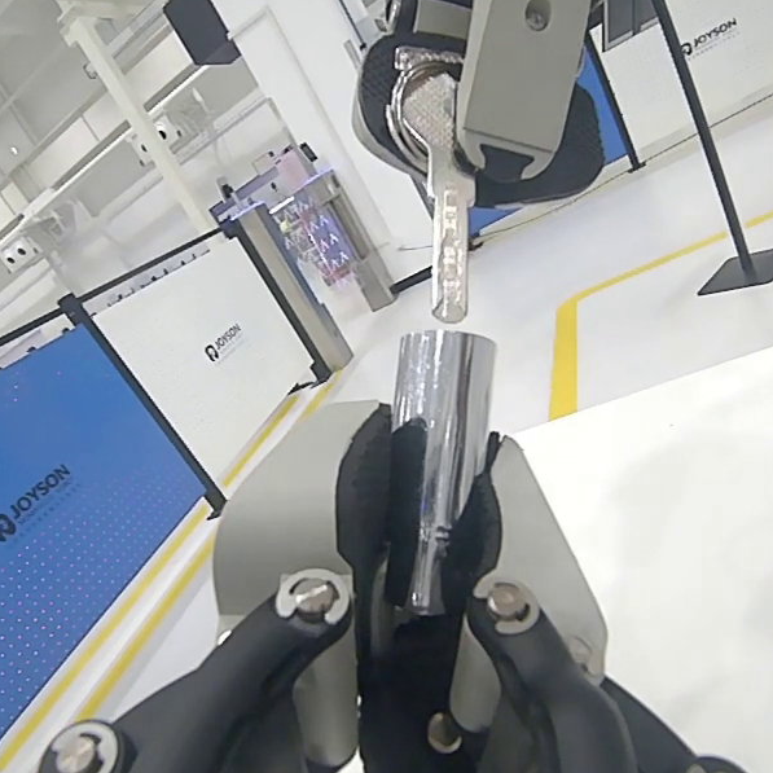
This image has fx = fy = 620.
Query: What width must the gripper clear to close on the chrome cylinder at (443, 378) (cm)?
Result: It measures about 1.4 cm.
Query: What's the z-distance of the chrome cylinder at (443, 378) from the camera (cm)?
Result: The chrome cylinder at (443, 378) sits about 11.6 cm away.
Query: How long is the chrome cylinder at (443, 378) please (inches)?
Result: Looks like 2.0 in.
